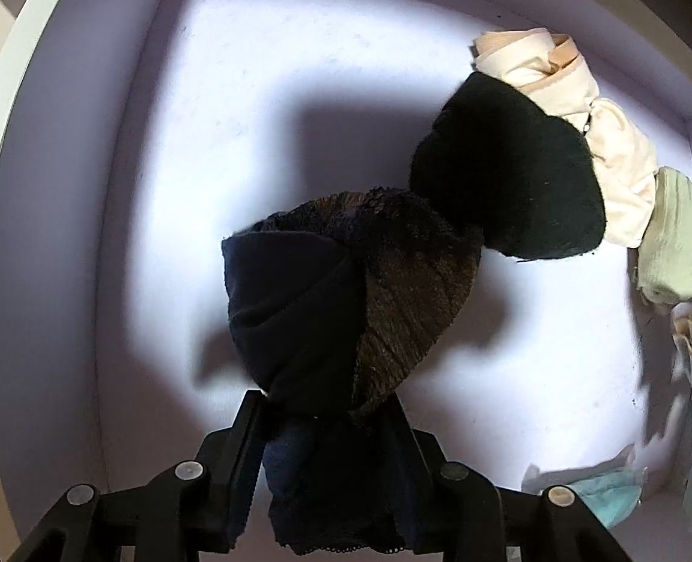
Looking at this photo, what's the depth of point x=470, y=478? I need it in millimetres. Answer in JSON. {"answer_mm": 66}
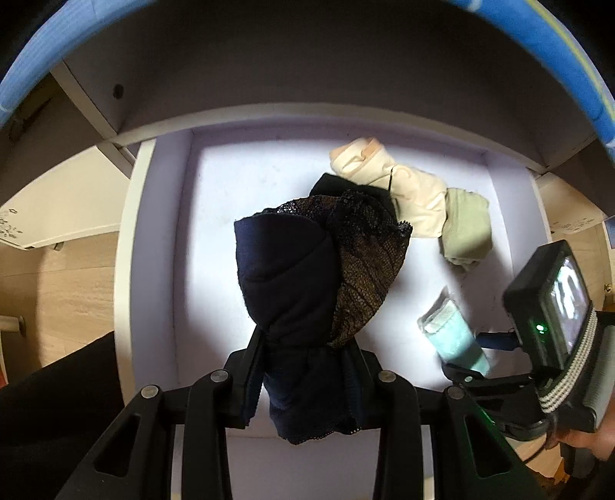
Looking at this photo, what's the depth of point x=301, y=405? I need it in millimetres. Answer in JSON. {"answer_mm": 92}
